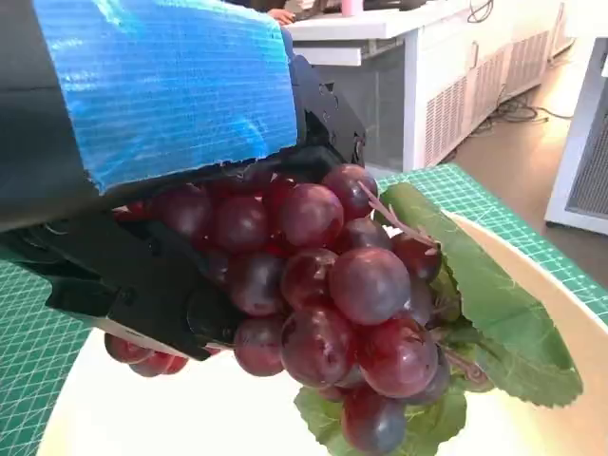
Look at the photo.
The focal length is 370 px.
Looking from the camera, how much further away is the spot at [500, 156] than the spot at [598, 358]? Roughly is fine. Compared with the spot at [598, 358], the spot at [500, 156] is farther from the lens by 6 feet.
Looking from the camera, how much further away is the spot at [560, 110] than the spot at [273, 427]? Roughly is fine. Compared with the spot at [273, 427], the spot at [560, 110] is farther from the lens by 7 feet.
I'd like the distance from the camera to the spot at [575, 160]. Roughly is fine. The depth of the spot at [575, 160] is 4 feet.
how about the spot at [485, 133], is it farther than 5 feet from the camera Yes.
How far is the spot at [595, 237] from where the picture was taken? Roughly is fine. The spot at [595, 237] has a depth from the camera of 5 feet.
